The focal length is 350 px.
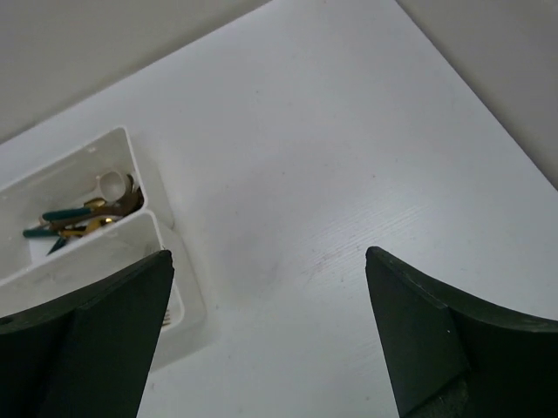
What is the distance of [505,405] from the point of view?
0.061 metres

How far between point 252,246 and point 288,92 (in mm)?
247

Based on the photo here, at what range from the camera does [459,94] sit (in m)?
0.471

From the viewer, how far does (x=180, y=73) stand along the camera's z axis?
0.597 m

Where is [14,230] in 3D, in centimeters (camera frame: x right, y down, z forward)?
(-41.3, 2.9, 52.7)

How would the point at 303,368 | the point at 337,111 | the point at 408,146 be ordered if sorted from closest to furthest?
1. the point at 303,368
2. the point at 408,146
3. the point at 337,111

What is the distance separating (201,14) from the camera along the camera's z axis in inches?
23.38

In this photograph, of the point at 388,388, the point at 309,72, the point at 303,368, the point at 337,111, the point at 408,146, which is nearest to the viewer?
the point at 388,388

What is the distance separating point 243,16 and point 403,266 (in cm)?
62.6

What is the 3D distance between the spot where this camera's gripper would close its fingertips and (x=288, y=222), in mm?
316

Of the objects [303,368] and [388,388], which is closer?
[388,388]

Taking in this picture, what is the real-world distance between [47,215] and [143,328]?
0.501m

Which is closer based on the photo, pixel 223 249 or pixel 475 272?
pixel 475 272

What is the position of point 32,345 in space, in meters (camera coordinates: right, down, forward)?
(-0.048, 0.026, 0.066)

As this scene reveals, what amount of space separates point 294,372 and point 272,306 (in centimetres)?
8.0

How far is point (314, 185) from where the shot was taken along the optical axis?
47.3 centimetres

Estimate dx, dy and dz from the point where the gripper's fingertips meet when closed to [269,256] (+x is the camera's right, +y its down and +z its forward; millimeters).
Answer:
(-9, 40, 305)

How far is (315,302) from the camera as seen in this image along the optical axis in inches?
16.66

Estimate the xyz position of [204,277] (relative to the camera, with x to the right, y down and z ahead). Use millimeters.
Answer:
(-103, 89, 465)

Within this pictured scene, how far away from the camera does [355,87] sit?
1.678 ft

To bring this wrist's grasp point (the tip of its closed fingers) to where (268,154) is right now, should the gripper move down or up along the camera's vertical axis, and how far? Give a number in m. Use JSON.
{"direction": "up", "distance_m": 0.103}

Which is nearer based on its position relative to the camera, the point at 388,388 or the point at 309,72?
the point at 388,388

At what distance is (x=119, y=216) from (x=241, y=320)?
0.764 feet

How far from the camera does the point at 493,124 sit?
1.468 ft

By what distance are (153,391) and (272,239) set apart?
0.242 metres

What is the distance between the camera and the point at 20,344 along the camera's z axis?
0.063 meters

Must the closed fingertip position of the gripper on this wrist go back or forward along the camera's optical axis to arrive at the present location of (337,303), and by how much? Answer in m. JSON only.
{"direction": "forward", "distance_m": 0.268}
